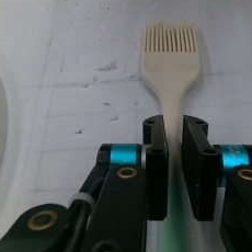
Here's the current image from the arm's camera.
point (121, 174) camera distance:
3 in
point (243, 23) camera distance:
6 in
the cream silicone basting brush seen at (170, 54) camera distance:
5 in
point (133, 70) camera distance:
5 in
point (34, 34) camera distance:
6 in
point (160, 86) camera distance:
4 in
